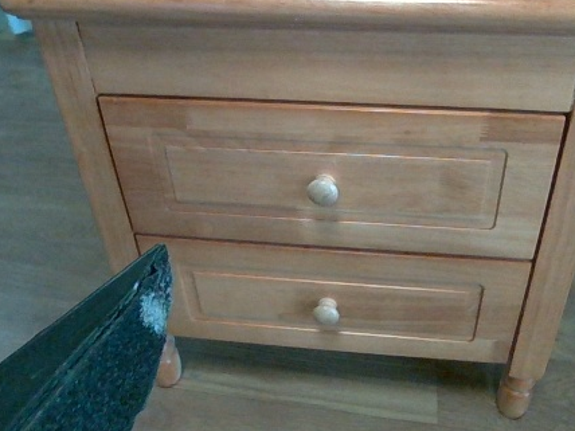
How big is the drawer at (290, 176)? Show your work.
Real span ≈ 36.8 cm
Opposite edges: (115, 169), (548, 187)
Span in the image = √((548 − 115)² + (187 − 169)²) = 433 px
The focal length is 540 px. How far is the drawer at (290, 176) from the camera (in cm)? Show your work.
Depth = focal length × real span ÷ span in the image = 540 × 36.8 ÷ 433 = 45.9 cm
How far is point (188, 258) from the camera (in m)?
0.521
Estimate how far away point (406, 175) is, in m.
0.440
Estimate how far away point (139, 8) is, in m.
0.377
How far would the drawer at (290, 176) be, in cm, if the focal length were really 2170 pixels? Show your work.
Depth = focal length × real span ÷ span in the image = 2170 × 36.8 ÷ 433 = 184.4 cm
